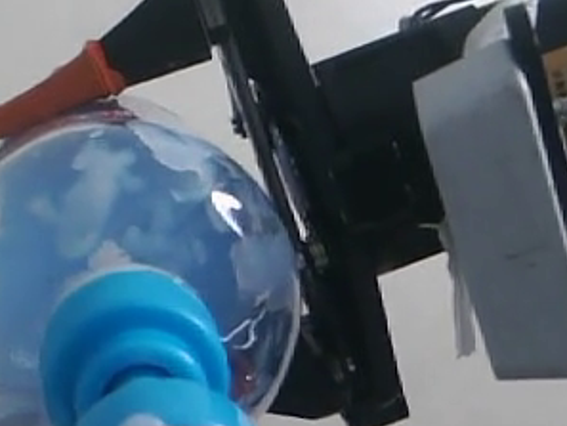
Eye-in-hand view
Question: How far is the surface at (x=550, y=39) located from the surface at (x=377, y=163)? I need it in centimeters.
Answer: Looks like 5.4 cm.

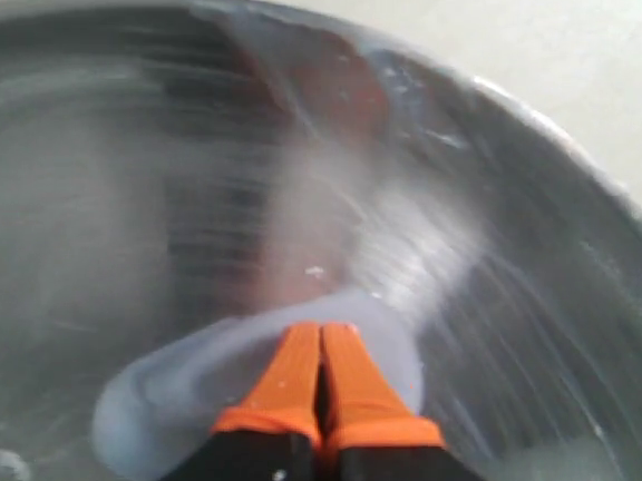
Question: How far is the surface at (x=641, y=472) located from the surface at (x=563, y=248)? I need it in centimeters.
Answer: Looks like 6.2 cm.

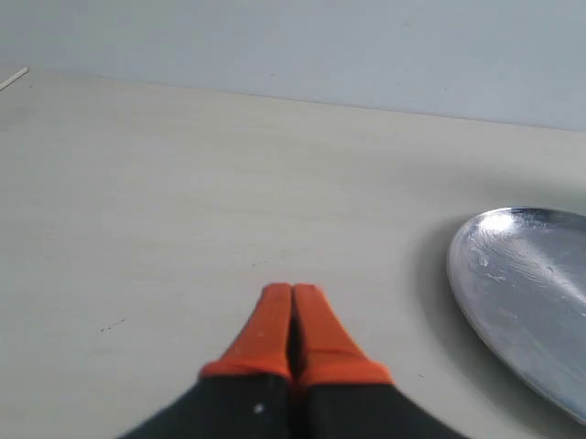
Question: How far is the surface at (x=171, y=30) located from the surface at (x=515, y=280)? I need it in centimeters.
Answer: Looks like 50.9 cm.

